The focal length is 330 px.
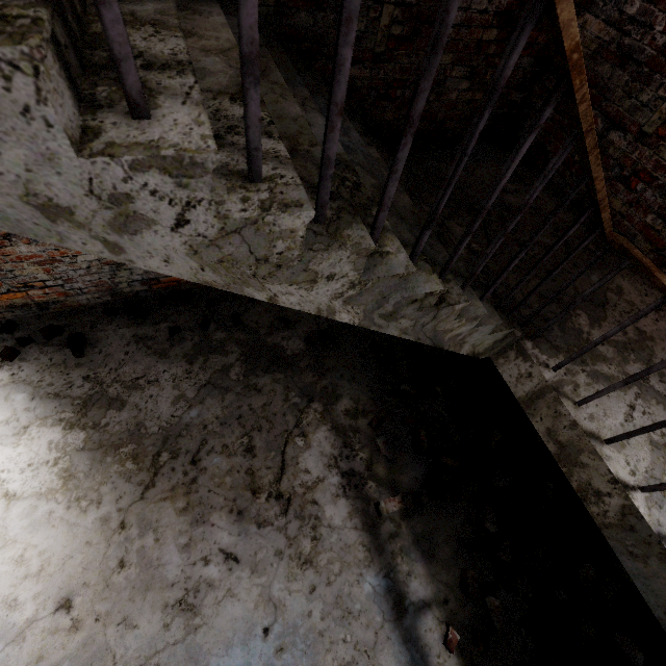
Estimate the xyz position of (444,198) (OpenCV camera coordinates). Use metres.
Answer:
(0.36, -0.43, 1.06)

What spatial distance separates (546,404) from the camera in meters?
2.15

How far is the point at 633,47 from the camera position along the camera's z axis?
262 cm

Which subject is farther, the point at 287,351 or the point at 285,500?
the point at 287,351

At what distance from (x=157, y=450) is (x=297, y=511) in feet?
4.78

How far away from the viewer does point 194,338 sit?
3.88m

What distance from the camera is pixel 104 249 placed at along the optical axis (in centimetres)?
68

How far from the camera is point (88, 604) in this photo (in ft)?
8.38

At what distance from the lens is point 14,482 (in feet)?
9.48

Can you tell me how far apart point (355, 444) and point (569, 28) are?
3.35 meters

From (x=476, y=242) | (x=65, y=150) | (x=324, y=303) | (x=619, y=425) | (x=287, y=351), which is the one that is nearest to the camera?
(x=65, y=150)

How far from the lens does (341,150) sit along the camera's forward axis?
147 cm

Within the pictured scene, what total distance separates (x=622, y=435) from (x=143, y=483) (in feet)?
11.9

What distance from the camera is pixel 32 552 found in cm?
266

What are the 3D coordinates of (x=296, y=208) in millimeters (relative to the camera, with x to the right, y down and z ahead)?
(-86, -289, 773)

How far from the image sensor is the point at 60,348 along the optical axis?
3.59 metres

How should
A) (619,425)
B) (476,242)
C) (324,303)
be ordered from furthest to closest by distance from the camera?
1. (476,242)
2. (619,425)
3. (324,303)

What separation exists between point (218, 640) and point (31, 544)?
1.69 meters

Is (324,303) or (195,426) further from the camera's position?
(195,426)

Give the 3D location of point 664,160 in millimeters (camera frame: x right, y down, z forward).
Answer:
(2570, -1335, 2582)

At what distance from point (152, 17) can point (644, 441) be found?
297 centimetres

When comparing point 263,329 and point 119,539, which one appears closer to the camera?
point 119,539

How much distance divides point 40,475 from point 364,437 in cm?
300
